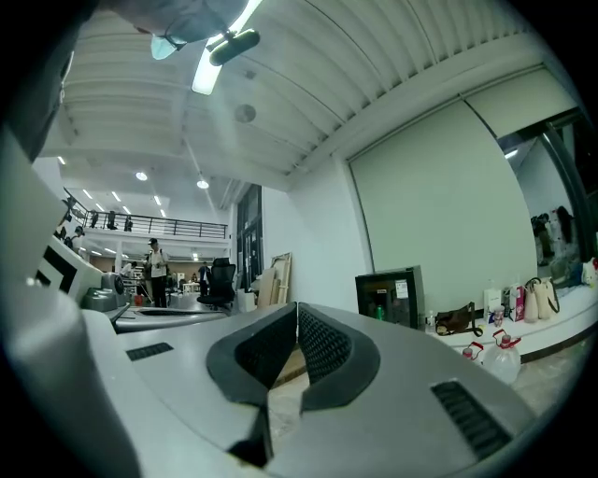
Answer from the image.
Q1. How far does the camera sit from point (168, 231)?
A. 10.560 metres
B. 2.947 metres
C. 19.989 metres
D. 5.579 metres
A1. D

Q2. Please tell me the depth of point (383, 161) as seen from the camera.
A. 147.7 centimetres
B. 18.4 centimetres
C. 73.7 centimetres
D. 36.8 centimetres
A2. A

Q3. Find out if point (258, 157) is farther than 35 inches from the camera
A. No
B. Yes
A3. B

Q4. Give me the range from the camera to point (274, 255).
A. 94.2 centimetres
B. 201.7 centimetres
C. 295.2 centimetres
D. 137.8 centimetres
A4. C

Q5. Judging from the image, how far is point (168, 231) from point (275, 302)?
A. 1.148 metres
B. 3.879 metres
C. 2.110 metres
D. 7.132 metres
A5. D

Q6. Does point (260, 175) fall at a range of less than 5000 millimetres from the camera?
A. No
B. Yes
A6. B

